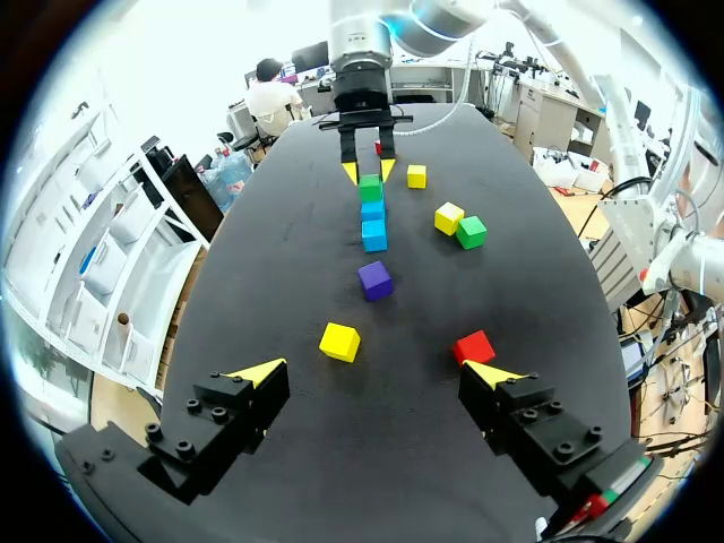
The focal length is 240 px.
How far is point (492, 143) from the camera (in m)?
0.474
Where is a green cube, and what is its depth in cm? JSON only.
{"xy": [471, 232], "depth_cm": 28.5}
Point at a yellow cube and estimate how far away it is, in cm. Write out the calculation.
Position in the image: (341, 339)
Edge pixels: (334, 358), (345, 326)
Apparent span = √((345 - 334)² + (358 - 326)²) = 34 px
True span ≈ 3.5 cm
Depth = focal length · true span / apparent span = 240 · 3.5 / 34 = 24.7 cm
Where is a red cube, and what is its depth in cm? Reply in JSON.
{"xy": [473, 347], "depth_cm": 20.8}
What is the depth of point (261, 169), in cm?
54.0
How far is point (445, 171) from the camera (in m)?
0.417
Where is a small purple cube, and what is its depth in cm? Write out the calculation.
Position in the image: (376, 279)
Edge pixels: (370, 264), (381, 296)
Apparent span = √((381 - 370)² + (296 - 264)²) = 34 px
True span ≈ 3.9 cm
Depth = focal length · true span / apparent span = 240 · 3.9 / 34 = 27.5 cm
